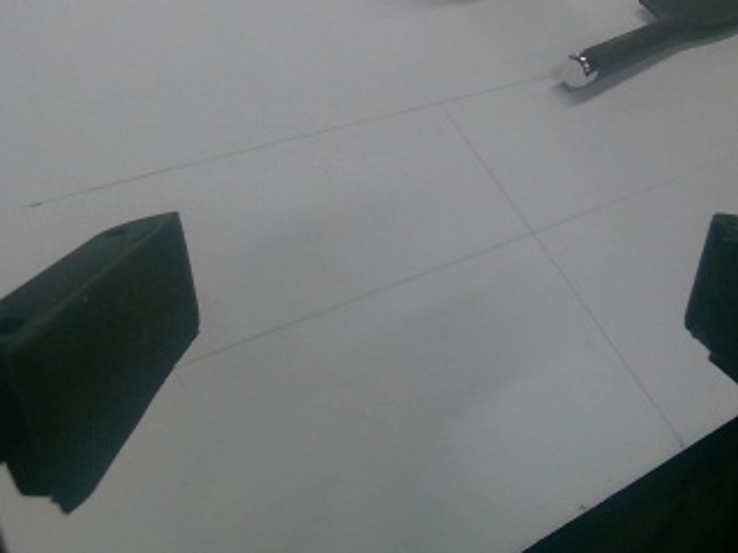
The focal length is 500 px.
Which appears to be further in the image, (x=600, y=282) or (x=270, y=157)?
(x=270, y=157)

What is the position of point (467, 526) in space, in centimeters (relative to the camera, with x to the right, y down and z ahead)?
(3.3, 8.4, 16.5)

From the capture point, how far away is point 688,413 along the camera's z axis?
0.189 m

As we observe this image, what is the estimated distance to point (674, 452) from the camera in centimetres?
18.1

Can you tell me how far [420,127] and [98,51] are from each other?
6.74 inches

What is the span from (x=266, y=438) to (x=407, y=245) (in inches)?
3.86

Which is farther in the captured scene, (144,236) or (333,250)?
(333,250)

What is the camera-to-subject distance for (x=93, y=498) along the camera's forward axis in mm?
164

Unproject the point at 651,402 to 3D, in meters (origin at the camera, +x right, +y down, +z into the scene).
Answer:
(0.113, 0.050, 0.191)

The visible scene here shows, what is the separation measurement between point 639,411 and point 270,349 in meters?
0.146

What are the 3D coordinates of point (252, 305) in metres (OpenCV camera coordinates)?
(-0.045, 0.011, 0.201)

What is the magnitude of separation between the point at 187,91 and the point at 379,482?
0.209 metres

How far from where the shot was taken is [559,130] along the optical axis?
0.871 feet

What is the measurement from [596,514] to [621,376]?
5.6 cm

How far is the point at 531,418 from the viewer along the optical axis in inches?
7.28

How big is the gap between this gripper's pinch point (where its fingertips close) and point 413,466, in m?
0.097

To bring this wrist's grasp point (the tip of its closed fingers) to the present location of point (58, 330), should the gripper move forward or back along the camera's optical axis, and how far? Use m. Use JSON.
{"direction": "back", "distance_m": 0.047}

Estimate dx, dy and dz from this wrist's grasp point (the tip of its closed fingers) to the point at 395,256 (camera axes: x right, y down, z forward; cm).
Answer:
(-0.1, -0.4, 11.0)

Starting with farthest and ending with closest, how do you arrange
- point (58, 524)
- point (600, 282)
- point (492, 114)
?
point (492, 114)
point (600, 282)
point (58, 524)

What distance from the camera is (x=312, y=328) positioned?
0.198 m

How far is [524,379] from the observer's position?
0.631 feet

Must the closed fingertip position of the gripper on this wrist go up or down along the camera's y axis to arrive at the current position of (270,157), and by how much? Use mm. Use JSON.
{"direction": "up", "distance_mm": 52}

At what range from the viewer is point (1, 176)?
22.4cm

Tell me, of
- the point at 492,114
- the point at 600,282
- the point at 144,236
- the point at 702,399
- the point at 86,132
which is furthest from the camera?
the point at 492,114

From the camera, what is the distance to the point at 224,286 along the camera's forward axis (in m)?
0.205

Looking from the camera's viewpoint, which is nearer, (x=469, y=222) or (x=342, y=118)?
(x=469, y=222)

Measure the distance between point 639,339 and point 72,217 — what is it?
243 millimetres
